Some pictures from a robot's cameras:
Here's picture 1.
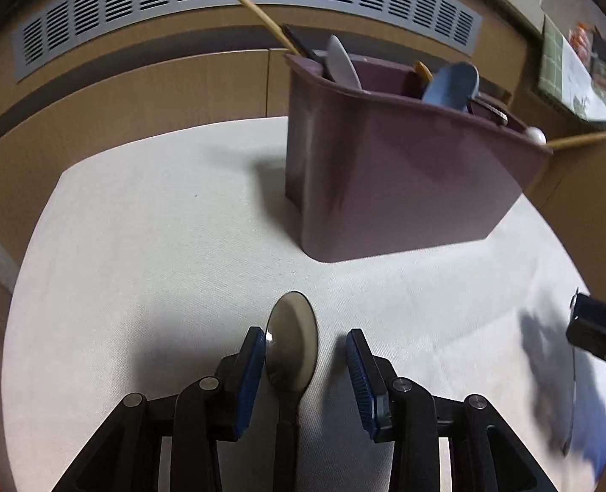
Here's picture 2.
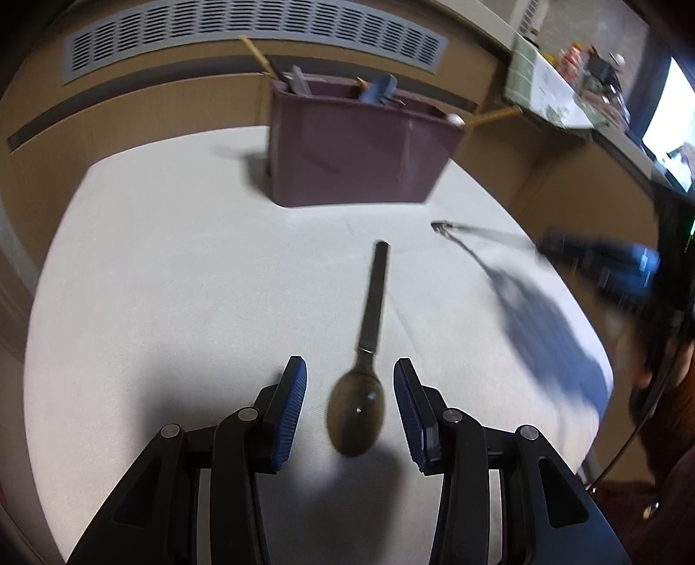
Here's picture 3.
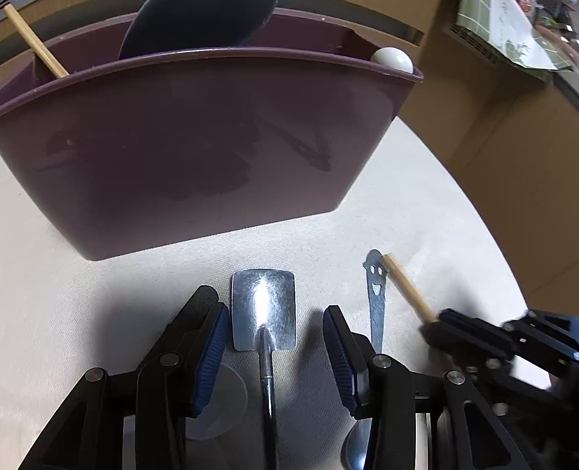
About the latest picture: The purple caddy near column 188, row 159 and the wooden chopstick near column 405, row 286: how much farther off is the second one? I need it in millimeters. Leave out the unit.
64

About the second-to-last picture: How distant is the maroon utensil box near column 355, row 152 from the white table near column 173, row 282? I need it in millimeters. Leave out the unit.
172

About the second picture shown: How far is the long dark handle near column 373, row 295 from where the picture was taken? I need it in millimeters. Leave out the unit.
190

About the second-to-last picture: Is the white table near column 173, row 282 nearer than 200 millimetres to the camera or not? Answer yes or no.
yes

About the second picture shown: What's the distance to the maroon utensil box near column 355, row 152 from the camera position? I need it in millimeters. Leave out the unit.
198

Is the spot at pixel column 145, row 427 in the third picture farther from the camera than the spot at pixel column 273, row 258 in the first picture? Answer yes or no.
no

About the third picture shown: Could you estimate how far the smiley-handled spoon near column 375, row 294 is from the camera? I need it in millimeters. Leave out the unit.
146

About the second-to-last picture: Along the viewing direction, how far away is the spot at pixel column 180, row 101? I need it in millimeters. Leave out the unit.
234

